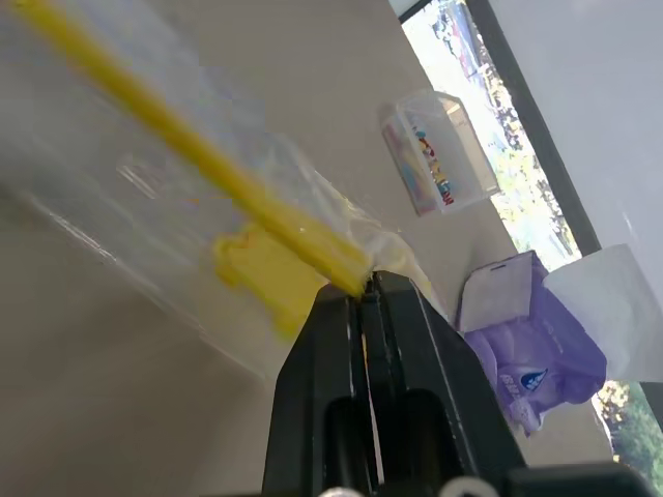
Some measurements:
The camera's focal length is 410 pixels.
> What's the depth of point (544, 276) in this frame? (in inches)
Roughly 11.6 inches.
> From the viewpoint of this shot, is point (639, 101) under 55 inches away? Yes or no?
Yes.
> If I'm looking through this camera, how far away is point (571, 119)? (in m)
Roughly 0.767 meters.
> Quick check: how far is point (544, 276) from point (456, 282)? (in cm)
Roughly 7.4 centimeters.
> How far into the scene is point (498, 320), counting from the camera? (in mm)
Roughly 275 millimeters.
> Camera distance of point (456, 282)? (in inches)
Roughly 13.8 inches.
